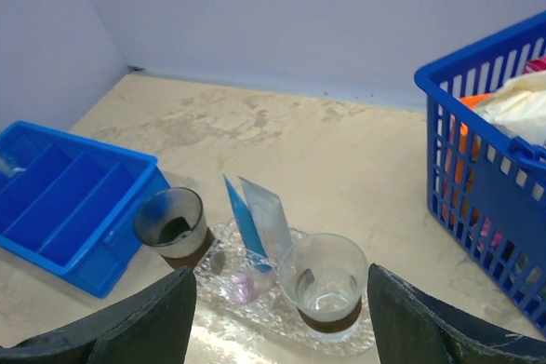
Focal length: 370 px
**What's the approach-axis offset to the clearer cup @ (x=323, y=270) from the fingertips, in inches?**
approx. 5.4 inches

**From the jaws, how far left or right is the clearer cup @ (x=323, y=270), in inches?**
1.7 inches right

